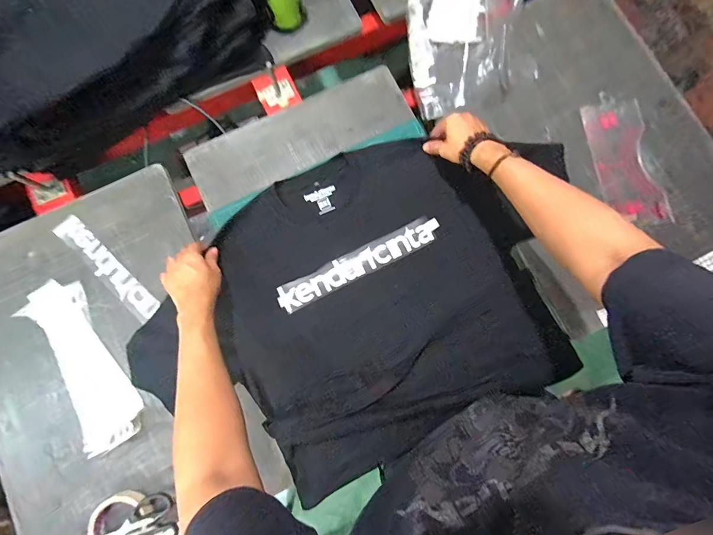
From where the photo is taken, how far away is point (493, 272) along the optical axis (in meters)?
0.685

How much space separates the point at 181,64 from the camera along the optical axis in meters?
0.709

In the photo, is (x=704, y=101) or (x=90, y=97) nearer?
(x=90, y=97)

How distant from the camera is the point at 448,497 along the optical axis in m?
0.292

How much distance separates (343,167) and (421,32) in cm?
32.6

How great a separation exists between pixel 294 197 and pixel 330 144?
13.3cm

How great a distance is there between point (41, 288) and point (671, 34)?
5.905 ft

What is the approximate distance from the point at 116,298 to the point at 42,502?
35.9cm

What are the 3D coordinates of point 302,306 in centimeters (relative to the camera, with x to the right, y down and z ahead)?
(-9.8, 7.2, 65.5)

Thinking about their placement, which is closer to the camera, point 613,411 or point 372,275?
point 613,411

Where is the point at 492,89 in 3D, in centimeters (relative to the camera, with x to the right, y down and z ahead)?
(26.5, -34.8, 70.0)

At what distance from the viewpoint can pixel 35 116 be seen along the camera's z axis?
2.218 ft

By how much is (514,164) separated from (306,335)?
1.436 feet

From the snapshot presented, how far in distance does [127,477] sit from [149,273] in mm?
350

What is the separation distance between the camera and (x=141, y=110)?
0.741 meters

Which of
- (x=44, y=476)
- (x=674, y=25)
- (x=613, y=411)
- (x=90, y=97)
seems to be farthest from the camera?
(x=674, y=25)

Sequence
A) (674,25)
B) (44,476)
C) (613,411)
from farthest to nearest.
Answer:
(674,25) > (44,476) > (613,411)

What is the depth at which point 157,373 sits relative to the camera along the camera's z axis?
2.115 ft

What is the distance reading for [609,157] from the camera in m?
0.697

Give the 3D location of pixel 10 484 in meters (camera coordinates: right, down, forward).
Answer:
(-0.594, 0.372, 0.617)

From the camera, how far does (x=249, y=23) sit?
0.691 m

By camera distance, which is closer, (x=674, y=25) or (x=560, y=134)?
(x=560, y=134)

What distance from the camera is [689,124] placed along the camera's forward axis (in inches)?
27.88
